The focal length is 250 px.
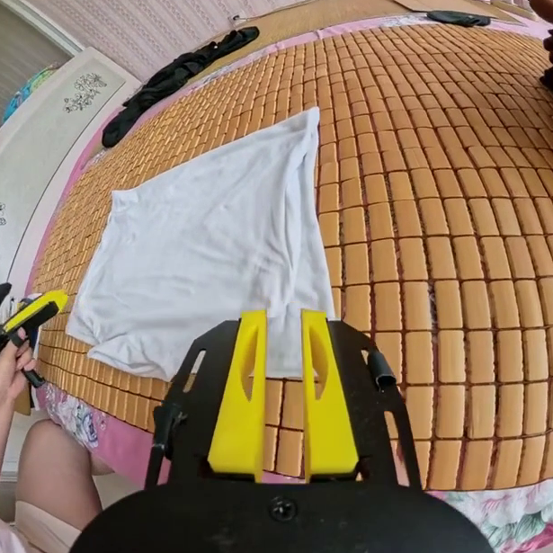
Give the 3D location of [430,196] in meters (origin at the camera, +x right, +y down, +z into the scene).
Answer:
(0.133, -0.074, 0.192)

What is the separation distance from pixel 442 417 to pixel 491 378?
0.044 m

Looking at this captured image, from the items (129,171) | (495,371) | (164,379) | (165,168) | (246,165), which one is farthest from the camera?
(129,171)

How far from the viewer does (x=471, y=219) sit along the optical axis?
17.2 cm

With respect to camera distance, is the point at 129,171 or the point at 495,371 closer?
the point at 495,371

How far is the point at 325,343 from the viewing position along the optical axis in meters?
0.091

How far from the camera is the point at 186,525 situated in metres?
0.033

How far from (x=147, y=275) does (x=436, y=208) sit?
33.9 cm

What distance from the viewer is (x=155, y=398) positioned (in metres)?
0.236

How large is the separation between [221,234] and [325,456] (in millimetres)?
260

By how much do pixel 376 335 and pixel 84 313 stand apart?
17.92 inches

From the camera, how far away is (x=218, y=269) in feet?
0.862

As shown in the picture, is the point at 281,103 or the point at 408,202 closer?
the point at 408,202

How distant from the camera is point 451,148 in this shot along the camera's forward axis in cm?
20.6

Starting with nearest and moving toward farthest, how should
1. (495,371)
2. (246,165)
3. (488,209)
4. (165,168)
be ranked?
(495,371) < (488,209) < (246,165) < (165,168)

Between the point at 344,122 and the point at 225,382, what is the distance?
12.68 inches

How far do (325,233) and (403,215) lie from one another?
2.76 inches

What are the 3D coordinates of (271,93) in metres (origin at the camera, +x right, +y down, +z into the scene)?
(-0.012, -0.325, 0.389)

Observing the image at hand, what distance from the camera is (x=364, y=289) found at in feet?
0.614

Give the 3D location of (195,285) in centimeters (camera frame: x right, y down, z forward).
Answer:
(-8.9, 0.9, 26.8)

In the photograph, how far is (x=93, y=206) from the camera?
1.900 feet

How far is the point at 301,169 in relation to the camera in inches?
10.79

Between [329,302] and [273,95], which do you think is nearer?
[329,302]
